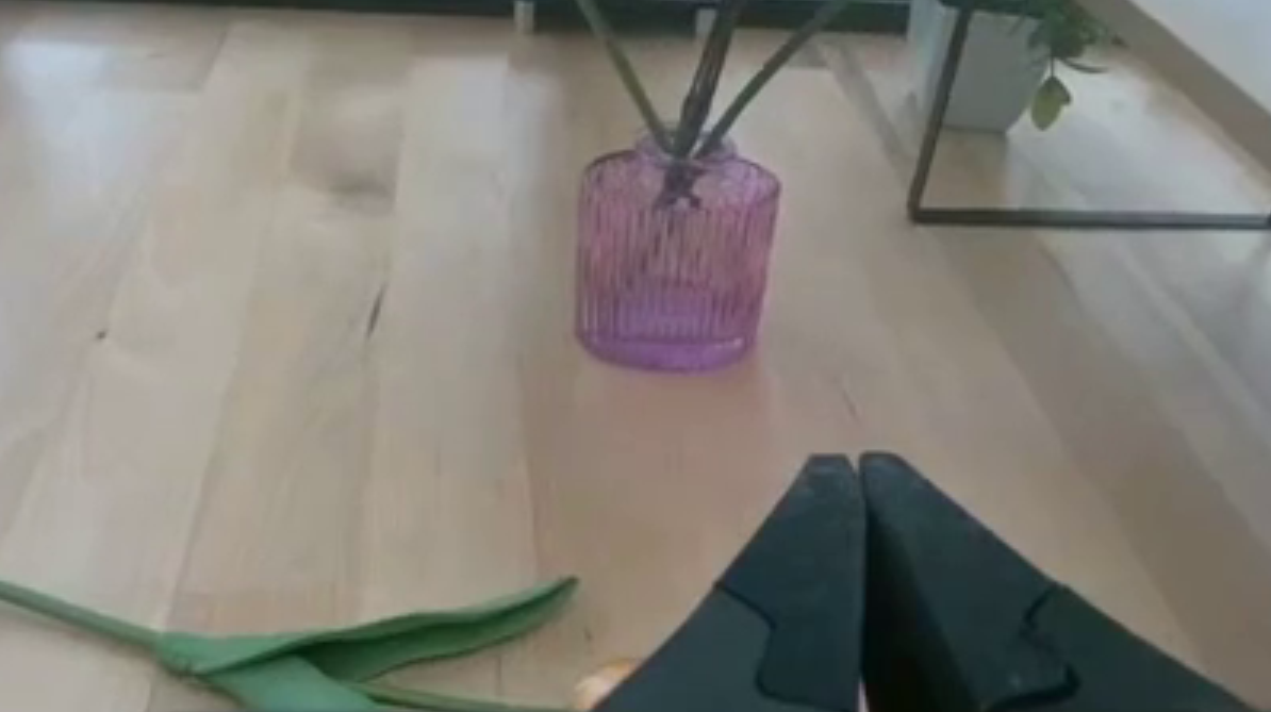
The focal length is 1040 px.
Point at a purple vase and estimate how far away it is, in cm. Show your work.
Location: (675, 215)
Edges: (666, 367), (681, 160)
Size in the image = sqrt((681 - 666)^2 + (367 - 160)^2) = 208 px
Real size: about 6.6 cm
Distance = focal length * real size / size in the image = 1040 * 6.6 / 208 = 33.0 cm
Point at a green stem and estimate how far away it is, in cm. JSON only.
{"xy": [135, 630], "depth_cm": 25.8}
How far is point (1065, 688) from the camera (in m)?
0.061
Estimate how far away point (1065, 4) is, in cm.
49.4
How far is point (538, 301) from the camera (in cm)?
39.4
